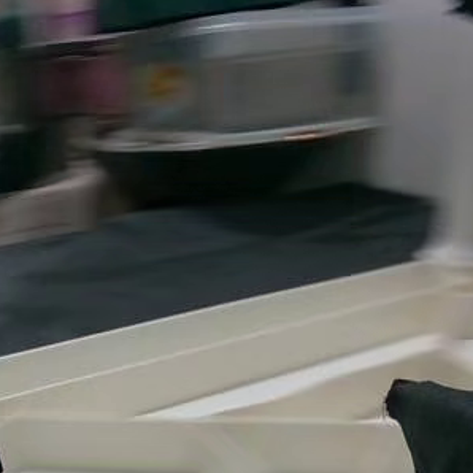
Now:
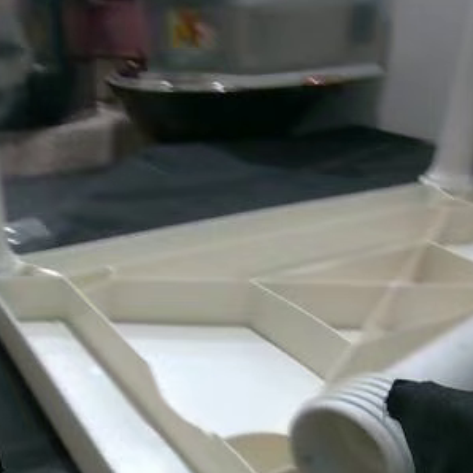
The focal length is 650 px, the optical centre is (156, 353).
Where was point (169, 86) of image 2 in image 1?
[142, 146]
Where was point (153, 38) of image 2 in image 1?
[127, 95]
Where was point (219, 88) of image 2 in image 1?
[196, 147]
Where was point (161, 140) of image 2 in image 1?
[137, 204]
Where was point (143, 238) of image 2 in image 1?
[72, 349]
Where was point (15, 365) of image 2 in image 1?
out of view
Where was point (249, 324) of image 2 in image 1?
out of view
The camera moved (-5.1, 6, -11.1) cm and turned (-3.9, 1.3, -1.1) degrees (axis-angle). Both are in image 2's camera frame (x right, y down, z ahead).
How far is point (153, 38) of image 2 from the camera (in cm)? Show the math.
In image 1: (127, 95)
Lens distortion: small
Corrected for the turn = (127, 95) rotated by (3.9, -1.3, 1.1) degrees = (117, 41)
Parallax in x = 117 - 153 = -36 px
Pixels from centre = 117 - 156 = -39 px
Depth = (focal length * move right - pixels from centre * move ahead) / parallax = (650 * (-5.1) - (-39) * (-11.1)) / (-36) = (-3315 - 432.9) / (-36) = -3747.9 / (-36) = 104.1 cm
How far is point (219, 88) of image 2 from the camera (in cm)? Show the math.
In image 1: (196, 147)
Lens distortion: small
Corrected for the turn = (196, 147) rotated by (3.9, -1.3, 1.1) degrees = (186, 98)
Parallax in x = 186 - 219 = -33 px
Pixels from centre = 186 - 156 = 30 px
Depth = (focal length * move right - pixels from centre * move ahead) / parallax = (650 * (-5.1) - 30 * (-11.1)) / (-33) = (-3315 - (-333)) / (-33) = -2982 / (-33) = 90.4 cm
